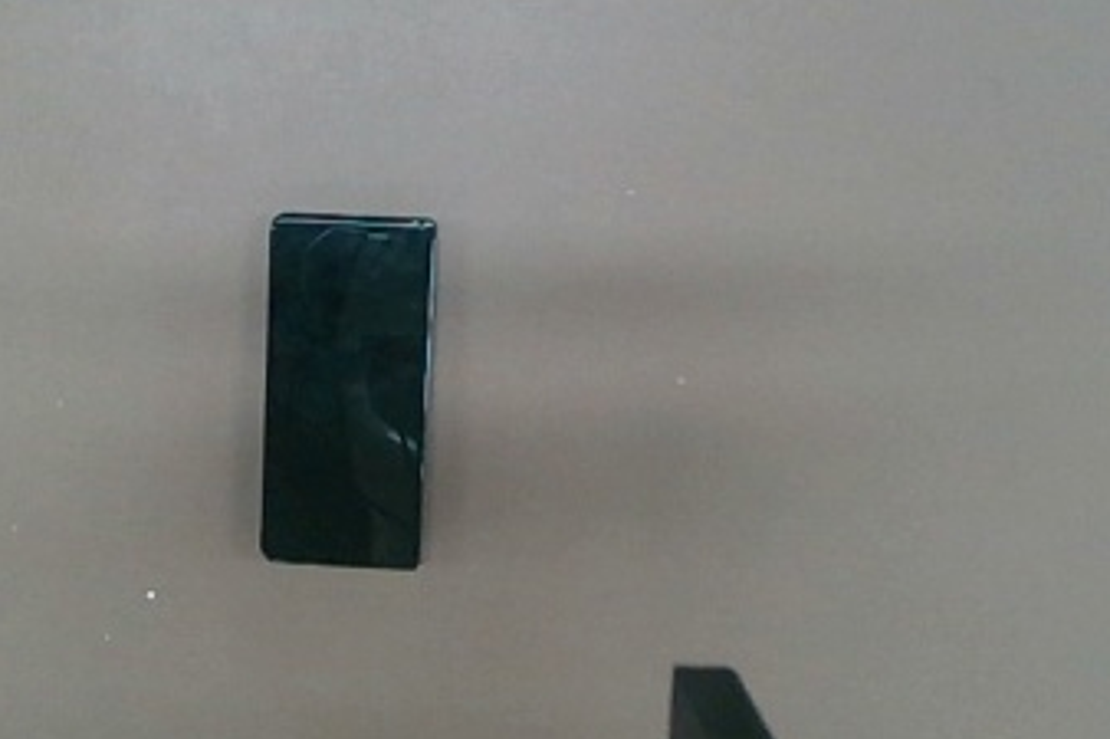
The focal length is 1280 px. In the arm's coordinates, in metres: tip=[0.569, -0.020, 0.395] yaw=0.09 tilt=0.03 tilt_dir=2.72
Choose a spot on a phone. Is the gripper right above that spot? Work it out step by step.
Phone: at (353, 277)
Going straight down, the gripper lands at: (382, 278)
Error right in the image ~ -0.013 m
Error up in the image ~ 0.001 m
Image right, in the arm's axes = (cos(yaw), sin(yaw)) = (cos(0.09), sin(0.09)) = (0.996, 0.090)
Image up, in the arm's axes = (-sin(yaw), cos(yaw)) = (-0.090, 0.996)
Move = error right * image right + error up * image up = -0.013 * (0.996, 0.090) + 0.001 * (-0.090, 0.996) = (-0.013, 0.000) m
New position = tip + move = (0.569, -0.020) + (-0.013, 0.000) = (0.556, -0.020) m
Length of the move = sqrt((-0.013)**2 + 0.000**2) = 0.013 m
Lined up (within 0.02 m)? 0.013 < 0.02, so yes
